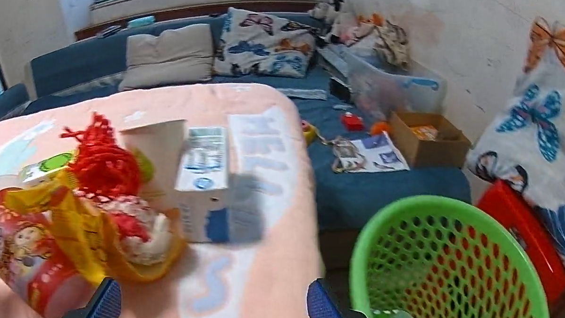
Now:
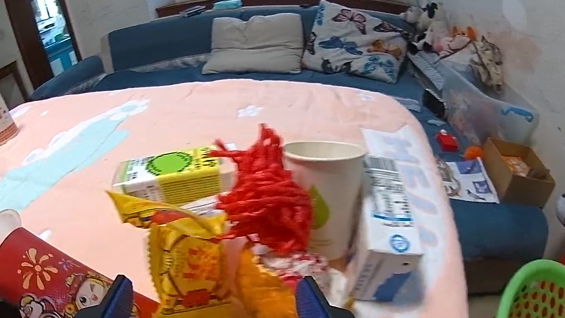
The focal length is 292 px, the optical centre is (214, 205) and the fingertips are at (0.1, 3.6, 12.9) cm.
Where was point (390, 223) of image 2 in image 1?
[201, 171]
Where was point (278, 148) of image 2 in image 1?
[104, 125]
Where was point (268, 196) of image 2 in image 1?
[95, 154]
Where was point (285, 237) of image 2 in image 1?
[113, 184]
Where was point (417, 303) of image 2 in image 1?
[257, 241]
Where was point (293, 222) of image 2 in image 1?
[116, 170]
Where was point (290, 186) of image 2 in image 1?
[113, 147]
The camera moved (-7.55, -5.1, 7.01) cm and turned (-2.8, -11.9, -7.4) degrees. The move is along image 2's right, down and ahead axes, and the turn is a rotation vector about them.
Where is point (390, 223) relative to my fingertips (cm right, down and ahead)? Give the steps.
Match in image 1: (201, 171)
Lens distortion: too large to triangulate
Depth ≈ 17.2 cm
Right of the camera ≈ 12.0 cm
Down from the camera ≈ 1.2 cm
From the fingertips = (right, down, depth) - fingertips = (12.0, 1.2, 17.2) - (0.1, 3.6, 12.9) = (11.9, -2.4, 4.3) cm
Would the fingertips close on that exact spot? no
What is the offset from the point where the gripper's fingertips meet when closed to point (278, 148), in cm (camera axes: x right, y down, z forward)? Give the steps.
Match in image 1: (104, 125)
Lens distortion: too large to triangulate
Depth ≈ 16.9 cm
Right of the camera = (x - centre x) × depth / focal length = (278 - 214) × 16.9 / 292 = 3.7 cm
Down from the camera = (y - centre y) × depth / focal length = (148 - 205) × 16.9 / 292 = -3.3 cm
From the fingertips = (right, down, depth) - fingertips = (3.7, -3.3, 16.9) - (0.1, 3.6, 12.9) = (3.6, -6.9, 4.0) cm
Would the fingertips close on that exact spot? no
